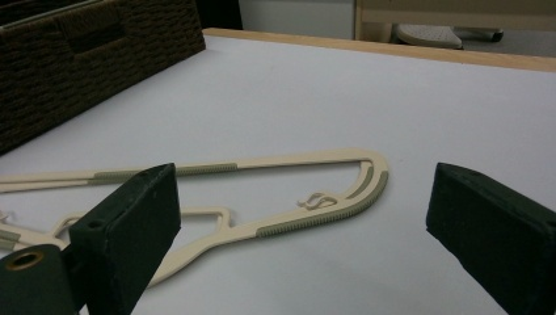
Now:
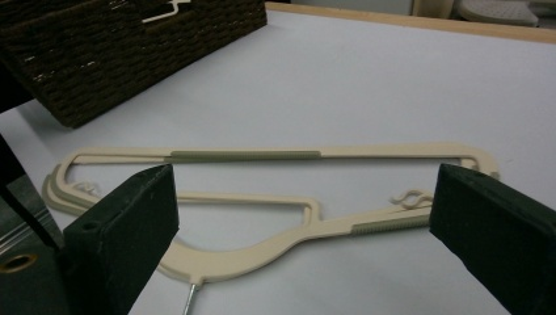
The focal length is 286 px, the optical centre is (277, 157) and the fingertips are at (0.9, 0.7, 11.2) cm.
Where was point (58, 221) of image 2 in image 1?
out of view
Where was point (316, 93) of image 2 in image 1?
[242, 111]
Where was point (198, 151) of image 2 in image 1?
[121, 171]
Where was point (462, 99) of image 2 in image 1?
[368, 110]
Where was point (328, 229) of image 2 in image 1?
[236, 234]
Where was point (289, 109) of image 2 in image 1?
[215, 127]
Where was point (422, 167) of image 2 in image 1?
[328, 171]
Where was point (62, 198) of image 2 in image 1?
out of view
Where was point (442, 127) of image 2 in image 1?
[348, 135]
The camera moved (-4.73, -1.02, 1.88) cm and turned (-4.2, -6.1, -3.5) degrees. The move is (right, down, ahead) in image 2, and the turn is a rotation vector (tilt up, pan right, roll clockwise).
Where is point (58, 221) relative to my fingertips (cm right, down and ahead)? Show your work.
Same point in image 1: out of view, so can't triangulate
Depth by eye: about 25.4 cm
Right of the camera: about -19.7 cm
Down from the camera: about 5.8 cm
From the fingertips = (right, down, depth) - fingertips = (-19.7, 5.8, 25.4) - (0.9, 0.7, 11.2) = (-20.6, 5.1, 14.2) cm
Would the fingertips close on that exact spot? no
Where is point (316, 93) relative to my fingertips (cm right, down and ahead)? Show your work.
Same point in image 1: (242, 111)
Lens distortion: small
Without the rotation = (242, 111) rotated by (4.2, 6.1, 3.5) degrees = (276, 88)
Parallax in x = 276 - 316 = -40 px
Pixels from centre = 276 - 277 = -1 px
Depth = (focal length * move right - pixels from centre * move ahead) / parallax = (286 * (-4.73) - (-1) * 1.88) / (-40) = (-1352.78 - (-1.88)) / (-40) = -1350.9 / (-40) = 33.8 cm
Right of the camera = (x - centre x) * depth / focal length = (316 - 277) * 33.8 / 286 = 4.6 cm
Down from the camera = (y - centre y) * depth / focal length = (93 - 157) * 33.8 / 286 = -7.6 cm
From the fingertips = (right, down, depth) - fingertips = (4.6, -7.6, 33.8) - (0.9, 0.7, 11.2) = (3.7, -8.3, 22.6) cm
Would the fingertips close on that exact spot? no
